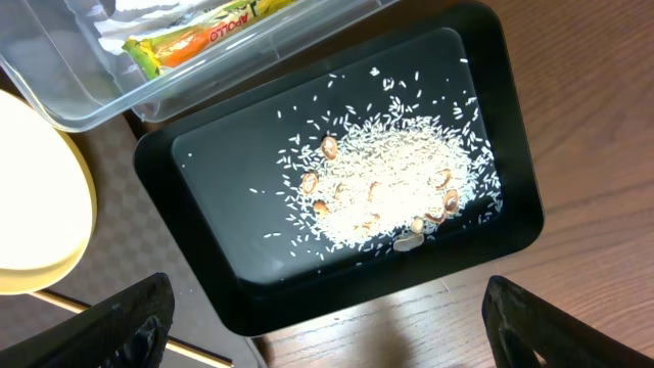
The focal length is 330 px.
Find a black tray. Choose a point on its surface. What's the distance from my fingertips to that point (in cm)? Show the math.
Where the fingertips would meet: at (323, 304), depth ~ 9.5 cm
Black tray: at (205, 158), depth ~ 27.8 cm
Ahead = object depth - fingertip depth = 27.8 - 9.5 = 18.3 cm
Right of the fingertips ~ -9.9 cm
Down from the fingertips ~ -5.5 cm
Straight-line distance = sqrt(ahead**2 + right**2 + down**2) = sqrt(18.3**2 + (-9.9)**2 + (-5.5)**2) = 21.5 cm
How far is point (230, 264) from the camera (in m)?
0.31
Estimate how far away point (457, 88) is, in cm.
25.8
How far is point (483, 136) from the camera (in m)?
0.27
